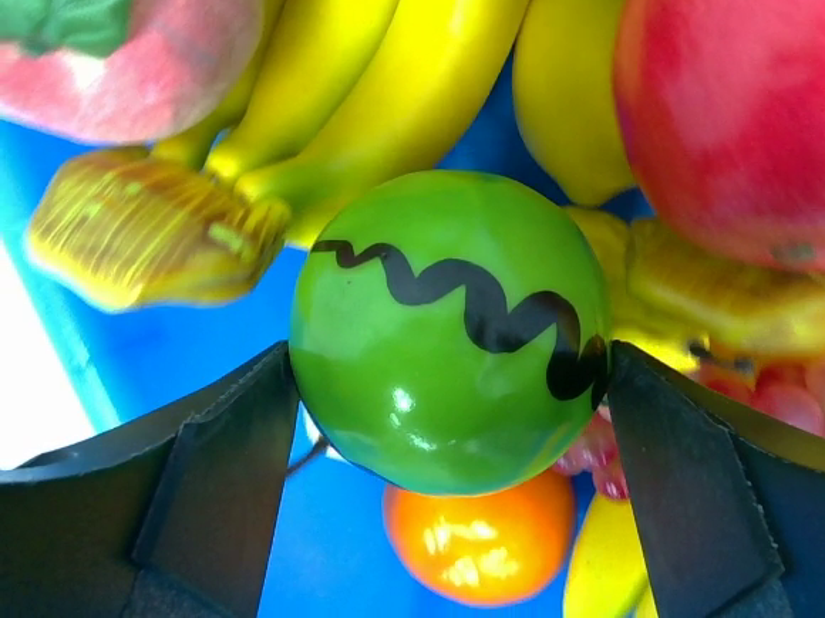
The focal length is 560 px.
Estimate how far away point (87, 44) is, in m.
0.108
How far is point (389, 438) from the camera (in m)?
0.114
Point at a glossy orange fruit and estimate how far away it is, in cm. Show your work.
Pixel: (488, 550)
Endpoints: (396, 550), (573, 533)
Size in pixels = √((573 − 396)² + (550 − 533)²) = 178 px
Actual size ≈ 7.4 cm
Depth = focal length × actual size ÷ size in pixels = 560 × 7.4 ÷ 178 = 23.3 cm
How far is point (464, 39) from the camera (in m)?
0.160
